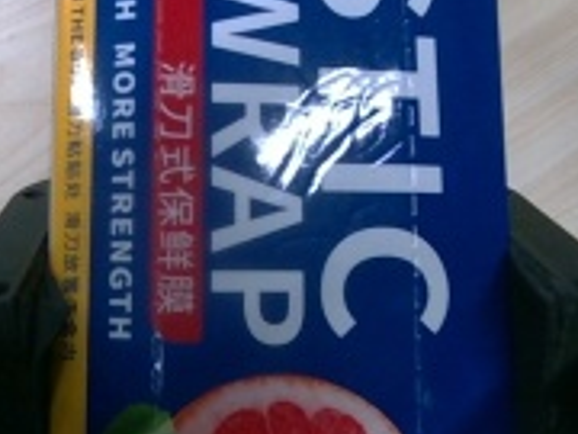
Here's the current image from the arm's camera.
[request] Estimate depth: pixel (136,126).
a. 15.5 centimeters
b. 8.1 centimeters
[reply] b
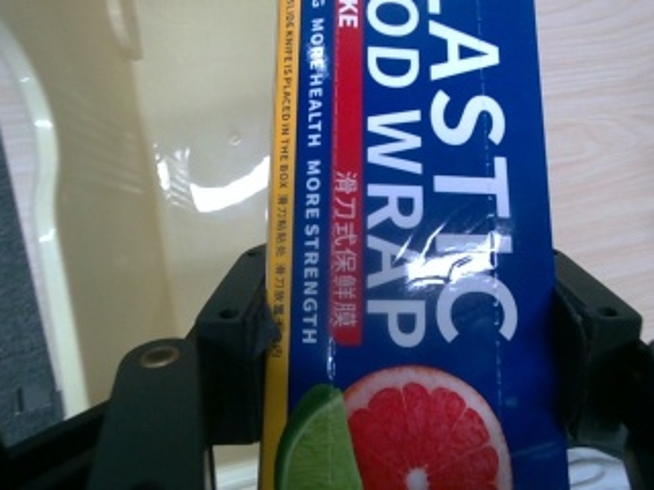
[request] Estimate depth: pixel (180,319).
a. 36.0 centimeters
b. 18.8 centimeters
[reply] a
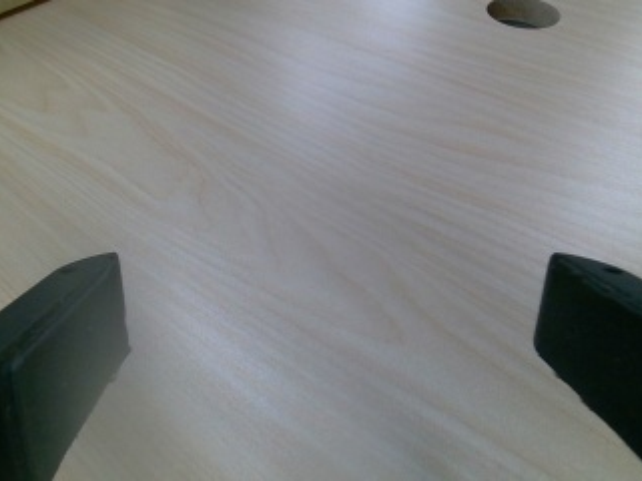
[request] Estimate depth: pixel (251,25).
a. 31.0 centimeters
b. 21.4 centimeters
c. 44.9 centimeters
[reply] a
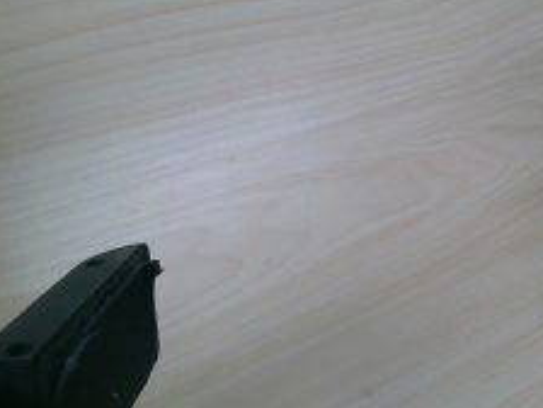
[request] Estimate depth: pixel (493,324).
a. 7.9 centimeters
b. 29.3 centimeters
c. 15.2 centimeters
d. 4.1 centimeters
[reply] b
